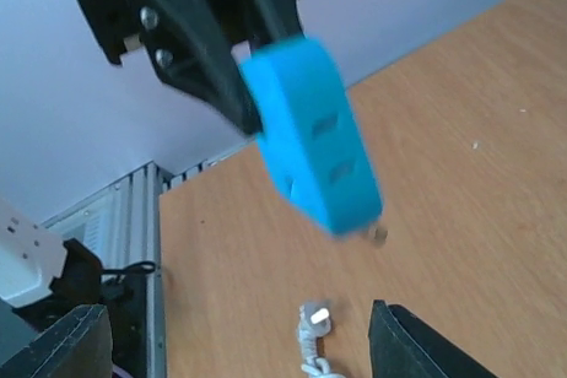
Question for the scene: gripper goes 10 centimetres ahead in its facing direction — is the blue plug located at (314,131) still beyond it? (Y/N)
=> N
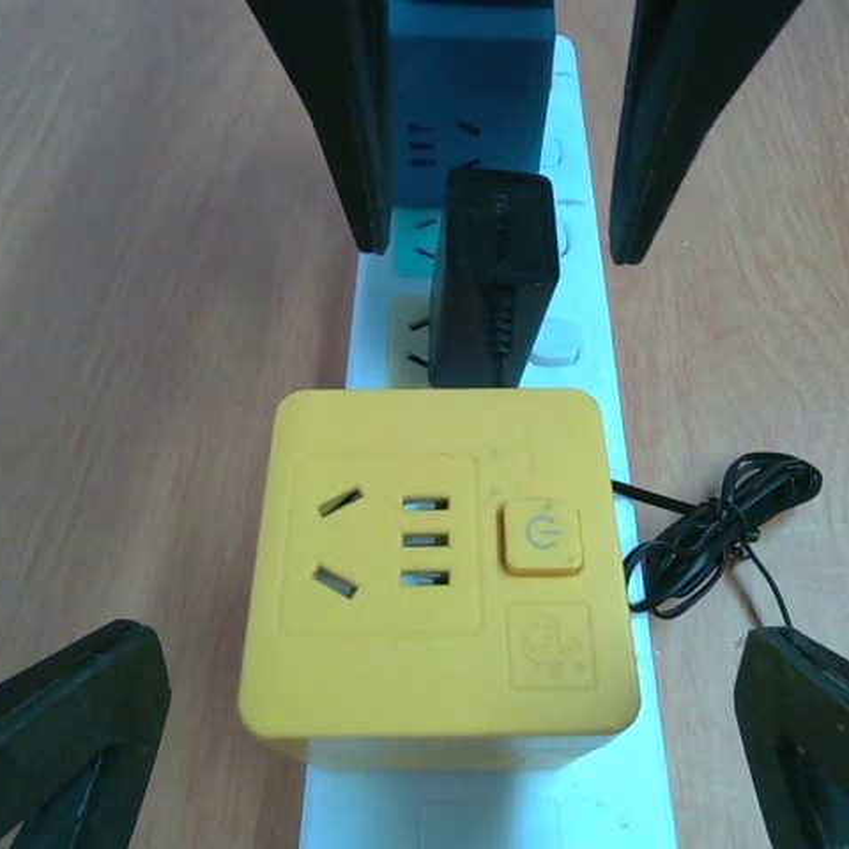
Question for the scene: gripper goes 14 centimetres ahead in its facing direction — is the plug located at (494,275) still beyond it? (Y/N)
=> N
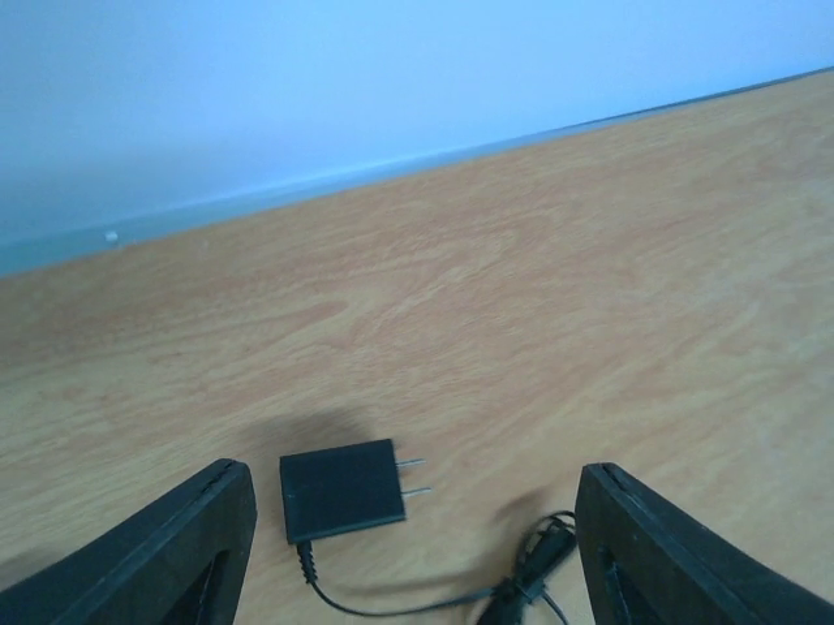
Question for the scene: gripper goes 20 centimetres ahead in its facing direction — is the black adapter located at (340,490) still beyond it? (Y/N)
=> N
